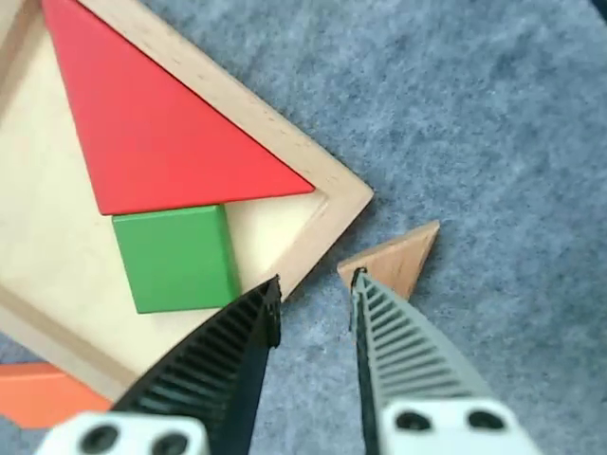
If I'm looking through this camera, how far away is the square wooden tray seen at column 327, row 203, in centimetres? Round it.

About 13 centimetres from the camera.

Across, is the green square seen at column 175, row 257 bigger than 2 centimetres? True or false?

True

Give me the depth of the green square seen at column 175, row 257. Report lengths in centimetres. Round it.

14 centimetres or so.

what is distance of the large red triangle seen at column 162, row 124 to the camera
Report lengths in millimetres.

126 millimetres or so.

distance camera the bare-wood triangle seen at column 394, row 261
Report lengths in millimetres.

Approximately 133 millimetres.

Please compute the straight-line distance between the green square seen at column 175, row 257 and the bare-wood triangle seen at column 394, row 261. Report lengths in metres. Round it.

It's about 0.07 metres.

